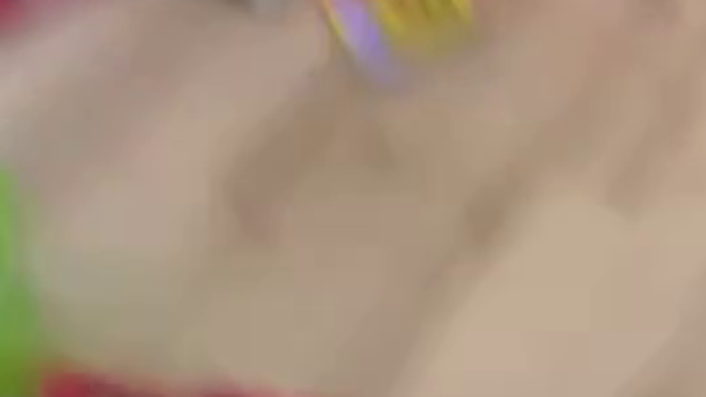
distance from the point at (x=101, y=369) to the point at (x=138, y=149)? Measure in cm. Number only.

11.3

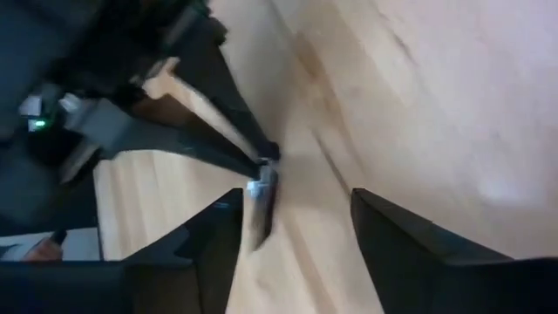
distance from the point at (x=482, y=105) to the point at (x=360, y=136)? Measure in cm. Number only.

4.8

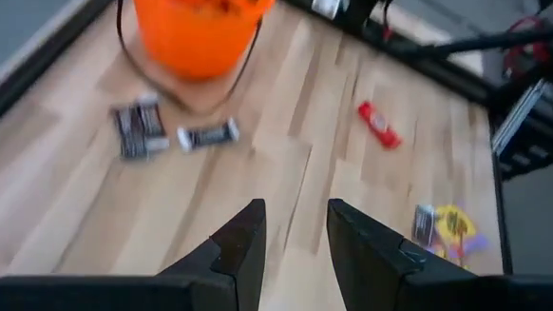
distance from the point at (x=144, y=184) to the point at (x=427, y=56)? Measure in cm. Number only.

57.2

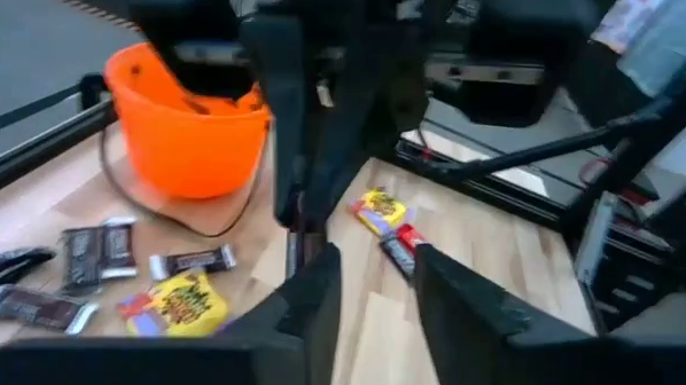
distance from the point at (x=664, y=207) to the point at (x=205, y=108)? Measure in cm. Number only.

321.3

